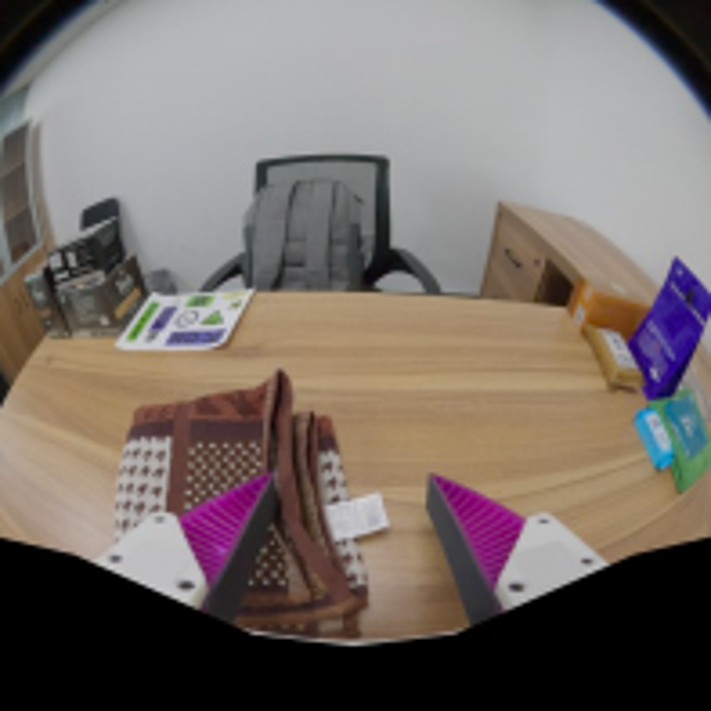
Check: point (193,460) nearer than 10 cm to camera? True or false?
False
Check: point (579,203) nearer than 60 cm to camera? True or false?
False
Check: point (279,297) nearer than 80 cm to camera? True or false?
True
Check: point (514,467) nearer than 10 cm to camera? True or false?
False
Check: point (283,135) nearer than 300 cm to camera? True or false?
True
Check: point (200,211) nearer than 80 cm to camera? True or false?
False
